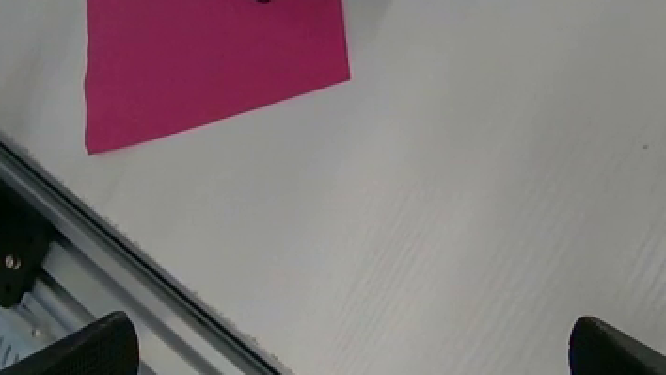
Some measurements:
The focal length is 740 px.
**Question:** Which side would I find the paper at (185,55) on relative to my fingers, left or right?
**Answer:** The paper at (185,55)? left.

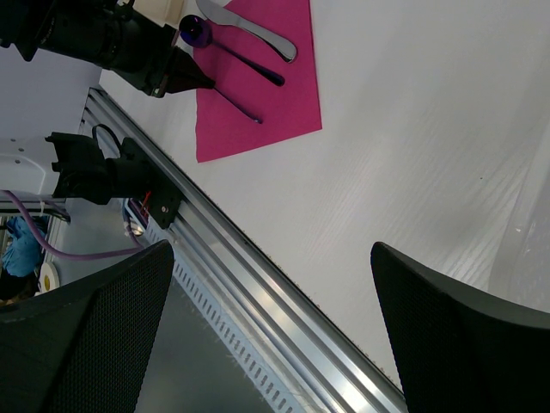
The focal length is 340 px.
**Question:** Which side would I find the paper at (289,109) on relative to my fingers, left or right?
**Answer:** The paper at (289,109)? right.

